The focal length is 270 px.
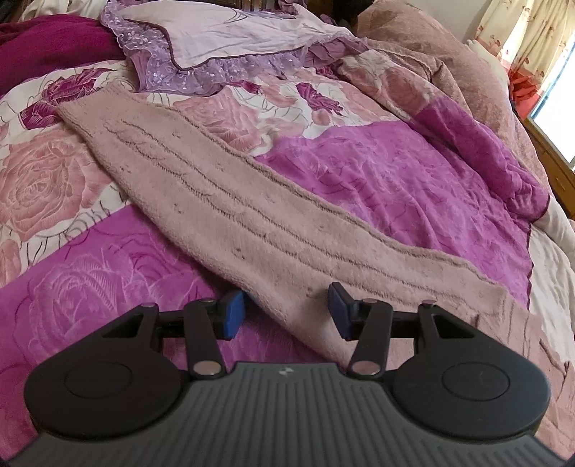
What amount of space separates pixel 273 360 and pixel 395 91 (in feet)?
1.972

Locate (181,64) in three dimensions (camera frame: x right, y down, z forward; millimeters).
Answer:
(-140, -212, 288)

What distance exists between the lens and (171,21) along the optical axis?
268mm

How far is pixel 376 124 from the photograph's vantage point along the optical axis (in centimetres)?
45.4

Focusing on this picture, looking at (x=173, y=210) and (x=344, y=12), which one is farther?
(x=344, y=12)

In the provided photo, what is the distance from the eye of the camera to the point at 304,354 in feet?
0.464

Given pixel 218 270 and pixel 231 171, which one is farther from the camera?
pixel 231 171

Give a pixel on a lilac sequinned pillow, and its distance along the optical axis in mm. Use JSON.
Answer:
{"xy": [216, 40], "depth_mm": 324}

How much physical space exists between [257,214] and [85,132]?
0.171 metres

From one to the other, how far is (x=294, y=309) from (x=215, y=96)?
0.233m

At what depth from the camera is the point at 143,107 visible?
223 millimetres

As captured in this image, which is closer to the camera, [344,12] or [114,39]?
[114,39]

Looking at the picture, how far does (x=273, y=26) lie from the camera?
41.9 centimetres

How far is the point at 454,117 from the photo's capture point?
0.465 m

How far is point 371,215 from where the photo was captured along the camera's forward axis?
10.03 inches

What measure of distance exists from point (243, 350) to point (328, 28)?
27.40 inches

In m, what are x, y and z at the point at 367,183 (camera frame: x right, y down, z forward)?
(0.085, -0.044, 0.275)

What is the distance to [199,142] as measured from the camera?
0.221 m
